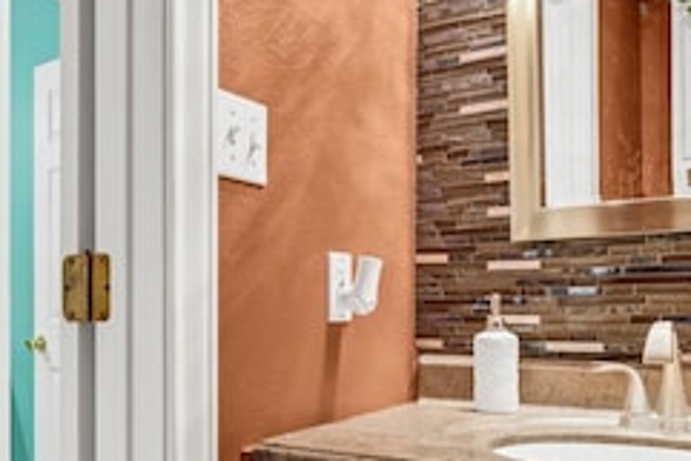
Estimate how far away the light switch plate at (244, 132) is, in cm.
105.5
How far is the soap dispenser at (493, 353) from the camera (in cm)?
135.7
